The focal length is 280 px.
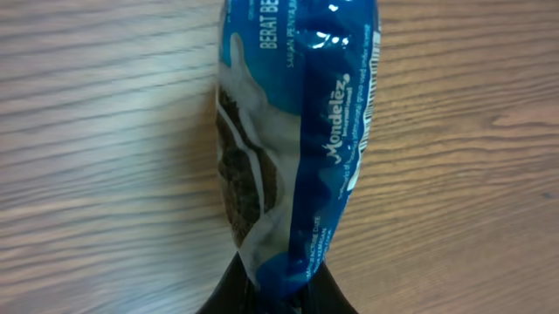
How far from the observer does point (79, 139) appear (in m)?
0.166

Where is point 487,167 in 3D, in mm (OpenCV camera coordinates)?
(200, 11, 265)

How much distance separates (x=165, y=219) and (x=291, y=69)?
16.5 cm

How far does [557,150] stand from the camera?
0.949 feet

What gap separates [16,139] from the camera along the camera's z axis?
15.7 centimetres

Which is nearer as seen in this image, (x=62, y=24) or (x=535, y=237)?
(x=62, y=24)

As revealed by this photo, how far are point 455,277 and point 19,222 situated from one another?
0.356 m

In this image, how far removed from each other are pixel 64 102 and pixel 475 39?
0.308 metres

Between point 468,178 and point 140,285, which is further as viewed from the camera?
point 468,178

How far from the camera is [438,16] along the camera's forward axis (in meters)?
0.223

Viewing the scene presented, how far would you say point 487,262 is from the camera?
0.944 feet

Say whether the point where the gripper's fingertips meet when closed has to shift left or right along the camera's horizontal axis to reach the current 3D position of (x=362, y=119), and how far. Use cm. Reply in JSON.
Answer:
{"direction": "right", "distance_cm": 1.8}

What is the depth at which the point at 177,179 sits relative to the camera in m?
0.186

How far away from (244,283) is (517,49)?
12.50 inches

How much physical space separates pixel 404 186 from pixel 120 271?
0.225 m

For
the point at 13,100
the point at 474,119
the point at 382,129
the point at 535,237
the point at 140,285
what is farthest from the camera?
the point at 535,237

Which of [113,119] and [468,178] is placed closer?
[113,119]

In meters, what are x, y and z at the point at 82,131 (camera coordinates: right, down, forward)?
(-0.114, -0.014, 0.165)

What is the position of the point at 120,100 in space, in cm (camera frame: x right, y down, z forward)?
(-9.3, -3.3, 16.9)

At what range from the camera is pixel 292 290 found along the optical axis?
0.062 meters

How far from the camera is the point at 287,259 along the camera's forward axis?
6.0 cm

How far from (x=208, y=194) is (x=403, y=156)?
0.527 feet

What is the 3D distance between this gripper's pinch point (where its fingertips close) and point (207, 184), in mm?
109

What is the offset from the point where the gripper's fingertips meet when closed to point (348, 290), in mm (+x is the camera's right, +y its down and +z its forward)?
(62, 80, 146)

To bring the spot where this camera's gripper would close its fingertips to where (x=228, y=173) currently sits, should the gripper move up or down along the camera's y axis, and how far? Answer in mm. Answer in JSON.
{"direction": "up", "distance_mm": 31}

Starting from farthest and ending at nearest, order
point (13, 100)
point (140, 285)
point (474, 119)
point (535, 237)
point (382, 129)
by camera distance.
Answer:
point (535, 237) → point (474, 119) → point (382, 129) → point (140, 285) → point (13, 100)

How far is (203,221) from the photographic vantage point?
196mm
